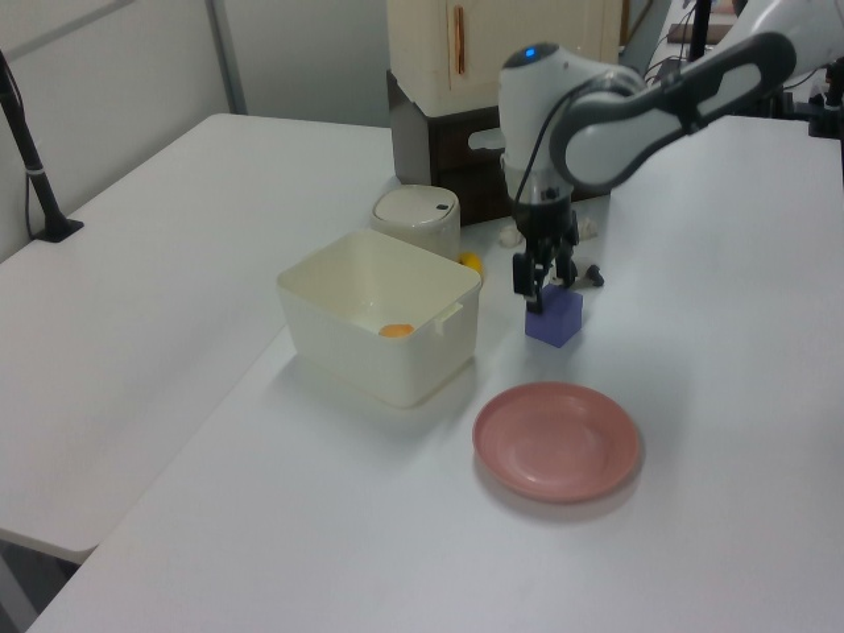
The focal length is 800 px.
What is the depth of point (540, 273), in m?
1.080
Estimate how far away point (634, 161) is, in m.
0.871
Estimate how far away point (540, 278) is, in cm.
108.0
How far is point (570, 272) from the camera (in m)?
1.162
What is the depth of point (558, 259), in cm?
115.9
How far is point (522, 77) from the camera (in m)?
0.930
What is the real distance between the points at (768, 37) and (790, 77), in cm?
5.3
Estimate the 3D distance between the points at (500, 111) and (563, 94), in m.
0.079
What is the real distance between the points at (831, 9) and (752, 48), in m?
0.081
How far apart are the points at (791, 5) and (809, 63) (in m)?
0.061
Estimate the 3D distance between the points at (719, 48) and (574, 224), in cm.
36.0
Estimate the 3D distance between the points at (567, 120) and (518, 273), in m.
0.245
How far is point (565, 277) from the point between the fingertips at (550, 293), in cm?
4.2
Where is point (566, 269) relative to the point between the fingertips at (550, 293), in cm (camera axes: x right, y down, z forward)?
2.5, -3.5, 1.5
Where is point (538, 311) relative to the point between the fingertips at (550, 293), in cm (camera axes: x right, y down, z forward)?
-2.2, 2.7, -3.6
